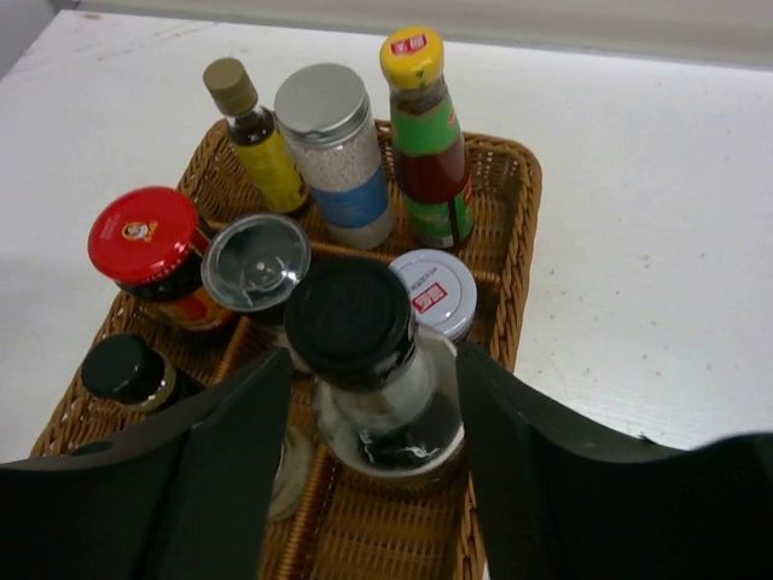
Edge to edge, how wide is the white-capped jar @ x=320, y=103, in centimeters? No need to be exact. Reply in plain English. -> The white-capped jar @ x=320, y=103 is roughly 6 centimeters across.
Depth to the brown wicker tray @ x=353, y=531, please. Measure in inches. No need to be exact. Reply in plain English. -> The brown wicker tray @ x=353, y=531 is at a depth of 13 inches.
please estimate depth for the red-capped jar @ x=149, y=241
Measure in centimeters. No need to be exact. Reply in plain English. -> The red-capped jar @ x=149, y=241 lies at roughly 28 centimeters from the camera.
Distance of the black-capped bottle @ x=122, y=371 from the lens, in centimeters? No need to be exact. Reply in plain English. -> Along the camera's viewing axis, the black-capped bottle @ x=122, y=371 is 27 centimeters out.
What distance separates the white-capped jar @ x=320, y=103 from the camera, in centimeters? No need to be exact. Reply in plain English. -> In camera coordinates, the white-capped jar @ x=320, y=103 has a depth of 29 centimeters.
